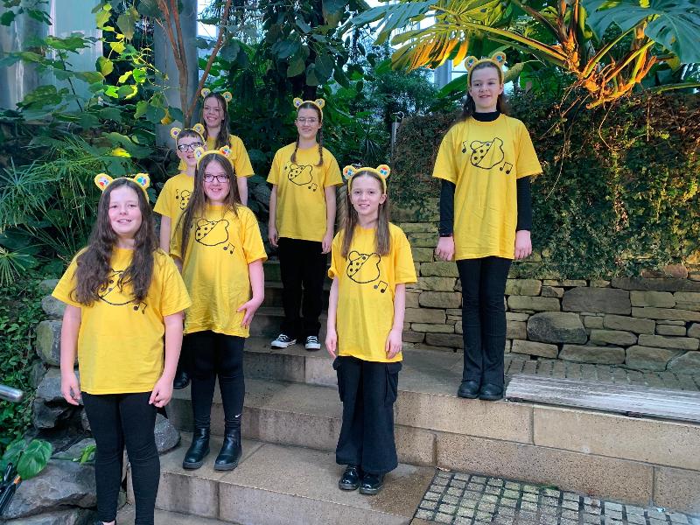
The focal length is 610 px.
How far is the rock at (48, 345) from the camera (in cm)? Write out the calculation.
Edge pixels: (49, 320), (47, 364)
Actual size ≈ 28.5 cm
Size in the image = √((49 − 47)² + (364 − 320)²) = 44 px
Distance from the camera = focal length × actual size / size in the image = 610 × 28.5 / 44 = 395.1 cm
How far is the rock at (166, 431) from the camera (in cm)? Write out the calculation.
Edge pixels: (158, 414), (162, 454)
Actual size ≈ 22.2 cm
Size in the image = √((162 − 158)² + (454 − 414)²) = 40 px
Distance from the camera = focal length × actual size / size in the image = 610 × 22.2 / 40 = 338.6 cm
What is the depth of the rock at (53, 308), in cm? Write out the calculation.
Edge pixels: (50, 294), (50, 318)
Actual size ≈ 15.5 cm
Size in the image = 318 − 294 = 24 px
Distance from the camera = focal length × actual size / size in the image = 610 × 15.5 / 24 = 394.0 cm
